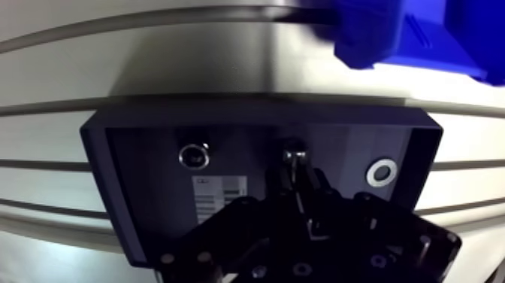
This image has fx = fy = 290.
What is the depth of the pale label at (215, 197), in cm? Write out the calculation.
Real size ≈ 3.6 cm
Edges: (194, 200), (245, 194)
Size in pixels = sqrt((245 - 194)^2 + (200 - 194)^2) = 51 px
Distance from the camera = focal length * real size / size in pixels = 290 * 3.6 / 51 = 20.5 cm
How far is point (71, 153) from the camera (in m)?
0.188
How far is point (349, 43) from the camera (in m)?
0.119
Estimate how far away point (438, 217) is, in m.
0.221
